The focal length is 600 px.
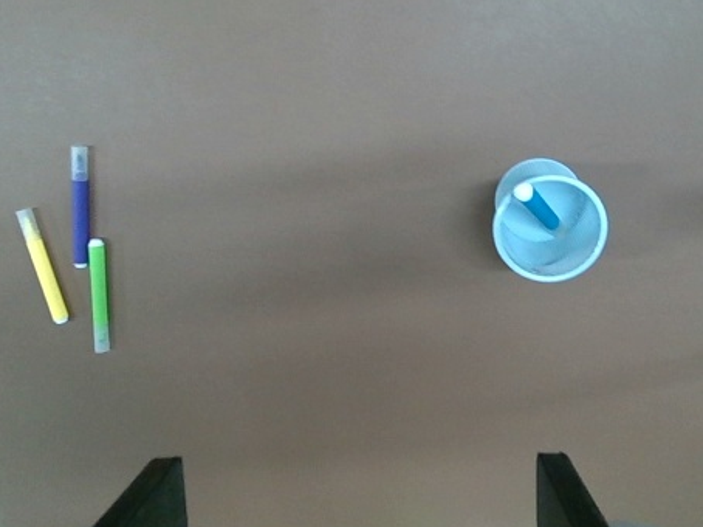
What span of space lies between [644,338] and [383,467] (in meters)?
0.318

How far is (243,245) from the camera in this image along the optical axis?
63.4 centimetres

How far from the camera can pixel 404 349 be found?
0.633m

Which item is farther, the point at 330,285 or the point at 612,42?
the point at 330,285

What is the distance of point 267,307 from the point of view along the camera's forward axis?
2.133 feet

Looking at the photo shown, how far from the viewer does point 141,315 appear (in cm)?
68.5

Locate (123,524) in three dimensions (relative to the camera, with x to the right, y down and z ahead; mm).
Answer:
(-45, 51, 122)

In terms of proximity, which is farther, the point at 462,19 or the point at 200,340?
the point at 200,340

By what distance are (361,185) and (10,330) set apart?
45.5 centimetres

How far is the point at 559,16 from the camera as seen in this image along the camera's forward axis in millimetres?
506

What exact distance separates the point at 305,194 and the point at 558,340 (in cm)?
29.4

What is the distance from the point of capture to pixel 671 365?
0.579 m

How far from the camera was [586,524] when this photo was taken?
11.3 centimetres

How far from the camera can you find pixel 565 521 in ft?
0.388

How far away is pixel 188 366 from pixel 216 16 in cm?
37.4

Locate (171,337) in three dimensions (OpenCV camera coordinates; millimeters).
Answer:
(-199, 82, 686)

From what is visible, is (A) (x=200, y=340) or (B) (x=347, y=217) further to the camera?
(A) (x=200, y=340)
